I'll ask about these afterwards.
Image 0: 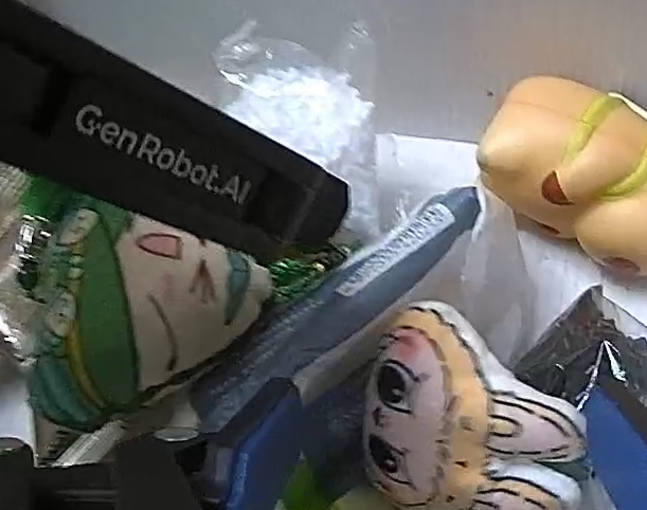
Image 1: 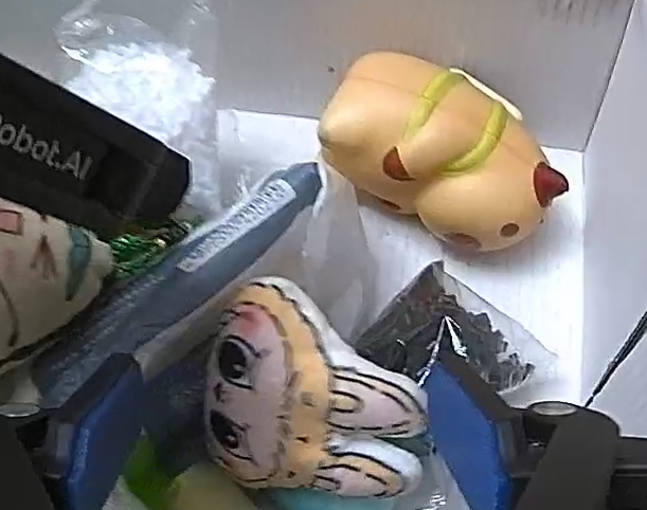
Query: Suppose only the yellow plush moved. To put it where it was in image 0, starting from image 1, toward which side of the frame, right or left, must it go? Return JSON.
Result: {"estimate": "right"}
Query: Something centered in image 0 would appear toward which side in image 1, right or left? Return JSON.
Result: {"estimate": "left"}
